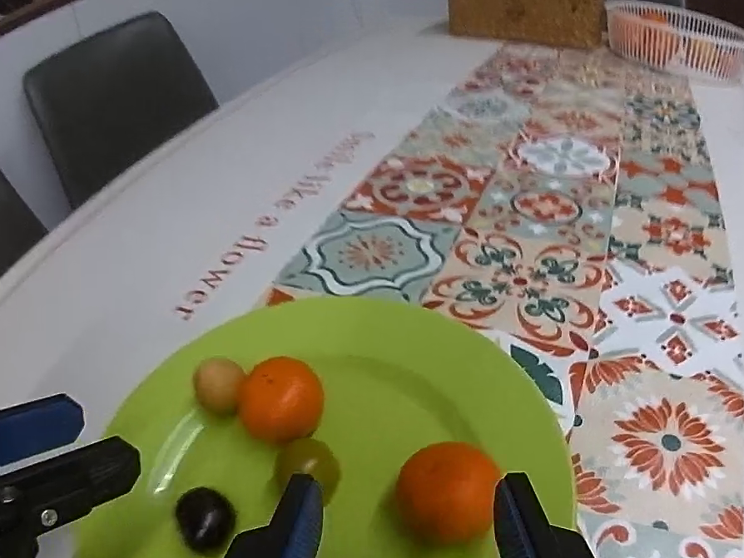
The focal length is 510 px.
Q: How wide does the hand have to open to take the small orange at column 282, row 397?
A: 0.037 m.
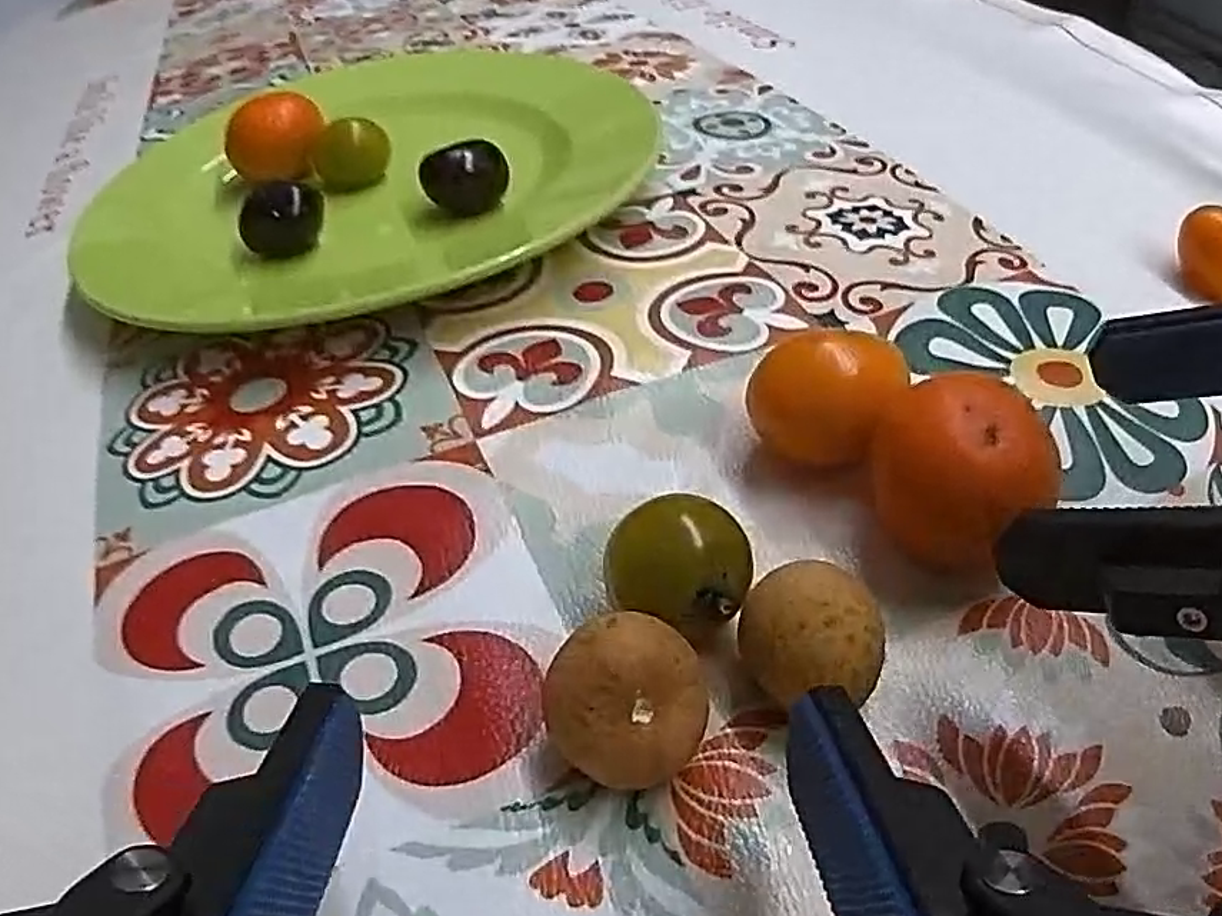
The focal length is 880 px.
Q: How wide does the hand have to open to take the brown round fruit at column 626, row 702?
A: 0.027 m.
